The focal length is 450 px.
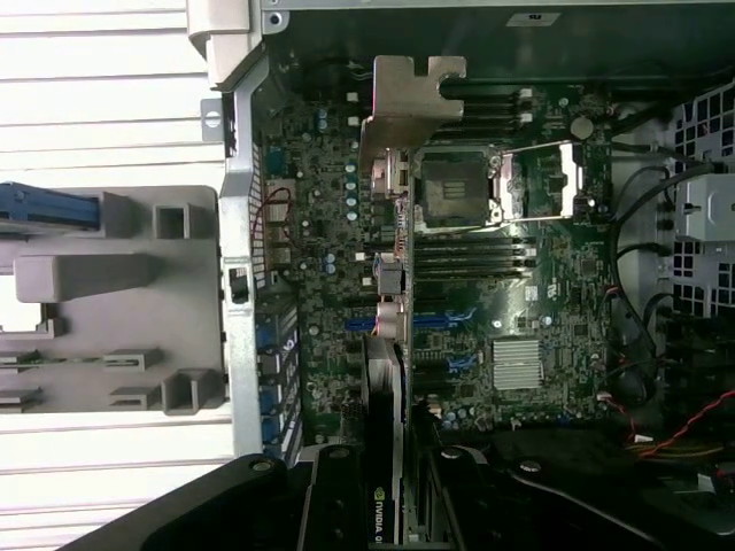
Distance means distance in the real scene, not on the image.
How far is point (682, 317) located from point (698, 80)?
0.687ft

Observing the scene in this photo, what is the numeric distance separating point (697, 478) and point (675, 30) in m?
0.324

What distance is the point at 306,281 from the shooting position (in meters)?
0.403

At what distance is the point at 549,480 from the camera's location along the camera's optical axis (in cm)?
9.3

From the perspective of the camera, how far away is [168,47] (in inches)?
15.96

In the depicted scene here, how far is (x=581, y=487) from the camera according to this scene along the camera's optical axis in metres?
0.090

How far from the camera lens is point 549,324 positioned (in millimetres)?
402

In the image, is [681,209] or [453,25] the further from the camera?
[681,209]

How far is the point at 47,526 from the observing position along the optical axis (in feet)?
1.417

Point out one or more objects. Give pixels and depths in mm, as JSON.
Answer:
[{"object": "socket", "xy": [459, 189], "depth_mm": 398}, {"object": "gpu", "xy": [386, 379], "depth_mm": 143}]

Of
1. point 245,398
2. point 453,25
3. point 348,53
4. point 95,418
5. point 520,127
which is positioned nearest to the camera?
point 245,398

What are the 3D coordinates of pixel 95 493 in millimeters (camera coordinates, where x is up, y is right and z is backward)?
(-204, -260, -430)

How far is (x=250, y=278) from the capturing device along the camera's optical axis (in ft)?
0.832

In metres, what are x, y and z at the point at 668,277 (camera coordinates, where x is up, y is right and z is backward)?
(0.003, 0.285, -0.421)

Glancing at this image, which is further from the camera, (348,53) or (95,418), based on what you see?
(95,418)

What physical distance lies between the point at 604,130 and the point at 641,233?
0.337 ft

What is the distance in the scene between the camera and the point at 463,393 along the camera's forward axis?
412 mm

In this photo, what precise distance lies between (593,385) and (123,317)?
0.439 meters
